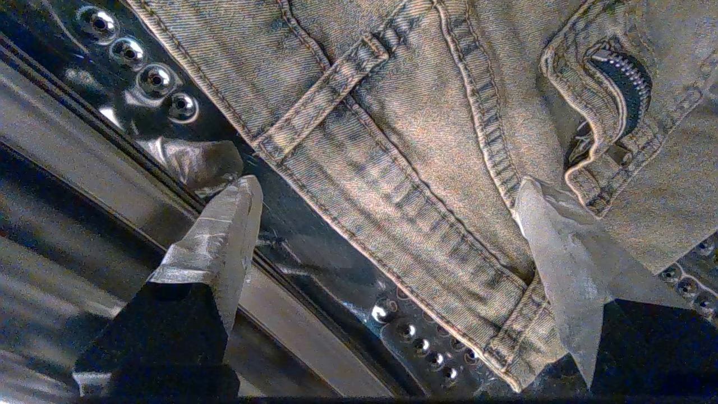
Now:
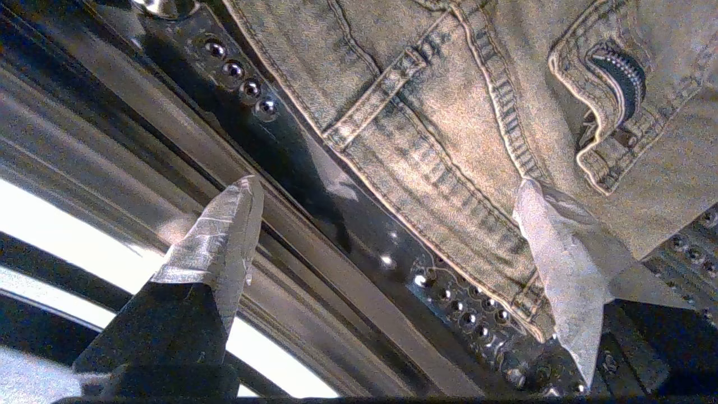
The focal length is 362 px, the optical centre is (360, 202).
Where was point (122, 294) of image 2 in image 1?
out of view
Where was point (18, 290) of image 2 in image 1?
out of view
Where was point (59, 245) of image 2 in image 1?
out of view
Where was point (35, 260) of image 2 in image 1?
out of view
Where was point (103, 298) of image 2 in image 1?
out of view
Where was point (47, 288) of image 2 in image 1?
out of view
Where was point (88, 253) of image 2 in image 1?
out of view
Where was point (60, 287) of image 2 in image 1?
out of view
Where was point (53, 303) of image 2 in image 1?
out of view
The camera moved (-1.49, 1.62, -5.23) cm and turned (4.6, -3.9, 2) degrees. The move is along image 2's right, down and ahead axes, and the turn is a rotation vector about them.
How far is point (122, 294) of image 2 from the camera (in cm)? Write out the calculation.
Same point in image 1: out of view, so can't triangulate
Depth ≈ 16.8 cm
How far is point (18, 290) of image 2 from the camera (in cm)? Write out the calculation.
Same point in image 1: out of view, so can't triangulate
Depth ≈ 15.0 cm
